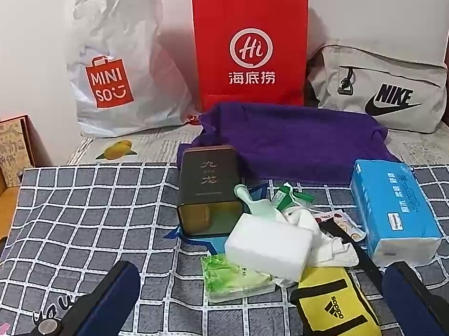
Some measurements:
The white plastic bag at pixel column 128, row 87 vs the white sponge block at pixel column 266, row 245: smaller in real life is the white sponge block.
The way the blue tissue pack must go, vertically in the frame, to land at the white plastic bag at pixel column 128, row 87 is up.
Horizontal centring requires the blue tissue pack to move toward the left.
Compared with the blue tissue pack, the white sponge block at pixel column 266, row 245 sits to the left in the photo.
In this photo, the way the white plastic bag at pixel column 128, row 87 must go, left or right, to reach the white sponge block at pixel column 266, row 245 is right.
The way the white plastic bag at pixel column 128, row 87 must go, vertically in the frame, to land at the white sponge block at pixel column 266, row 245 is down.
the white sponge block at pixel column 266, row 245 is the destination; in depth from the camera, the white plastic bag at pixel column 128, row 87 goes closer
